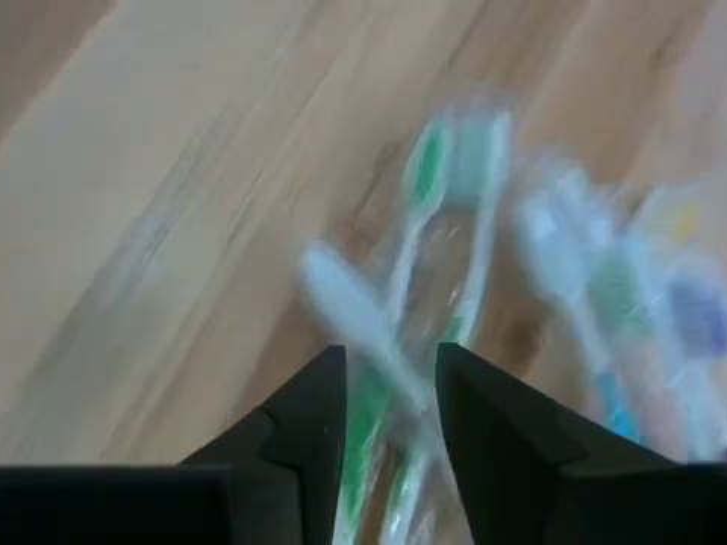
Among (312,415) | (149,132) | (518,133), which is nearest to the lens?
(312,415)

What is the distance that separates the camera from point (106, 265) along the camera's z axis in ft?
0.458

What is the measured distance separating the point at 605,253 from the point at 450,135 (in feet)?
0.206

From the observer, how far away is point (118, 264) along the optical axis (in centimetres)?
14.0

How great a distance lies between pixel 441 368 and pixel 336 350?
0.87 inches

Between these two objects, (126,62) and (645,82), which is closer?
(126,62)

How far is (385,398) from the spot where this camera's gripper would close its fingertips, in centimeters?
4.2

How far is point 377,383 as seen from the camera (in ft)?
0.484

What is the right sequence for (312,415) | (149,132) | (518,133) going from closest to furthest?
(312,415) → (149,132) → (518,133)

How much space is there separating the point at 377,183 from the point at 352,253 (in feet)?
0.080

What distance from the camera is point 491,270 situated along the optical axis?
163mm

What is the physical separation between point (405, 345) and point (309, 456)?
3.73 inches

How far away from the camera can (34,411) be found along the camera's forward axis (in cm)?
13.2

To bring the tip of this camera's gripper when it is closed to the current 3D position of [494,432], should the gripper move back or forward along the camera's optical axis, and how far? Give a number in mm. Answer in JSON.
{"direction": "back", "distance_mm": 35}

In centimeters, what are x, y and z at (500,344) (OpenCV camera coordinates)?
(4.5, 2.4, 16.1)

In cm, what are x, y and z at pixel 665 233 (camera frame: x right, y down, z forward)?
(10.7, -1.4, 17.6)

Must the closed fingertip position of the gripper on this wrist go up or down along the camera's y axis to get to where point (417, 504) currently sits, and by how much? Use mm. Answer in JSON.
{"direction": "down", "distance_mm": 51}

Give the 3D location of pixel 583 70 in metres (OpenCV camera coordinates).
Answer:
(0.080, -0.074, 0.180)

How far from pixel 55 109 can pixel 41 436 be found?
94mm

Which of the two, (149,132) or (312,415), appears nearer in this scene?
(312,415)

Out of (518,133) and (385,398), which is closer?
(385,398)

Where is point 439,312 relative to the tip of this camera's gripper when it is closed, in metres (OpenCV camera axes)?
(0.017, -0.007, 0.049)

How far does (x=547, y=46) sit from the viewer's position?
0.178 m

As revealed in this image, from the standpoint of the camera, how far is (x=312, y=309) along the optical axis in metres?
0.150

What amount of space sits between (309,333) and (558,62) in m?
0.131

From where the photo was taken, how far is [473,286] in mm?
161

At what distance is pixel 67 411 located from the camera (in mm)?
133
